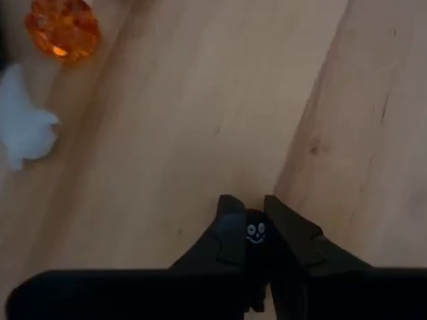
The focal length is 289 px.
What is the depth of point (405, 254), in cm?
11.1
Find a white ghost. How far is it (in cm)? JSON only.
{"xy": [24, 124], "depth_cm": 9.3}
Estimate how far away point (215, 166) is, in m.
0.103
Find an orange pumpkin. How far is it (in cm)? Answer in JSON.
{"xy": [61, 25], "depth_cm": 9.6}
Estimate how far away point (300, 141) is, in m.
0.107
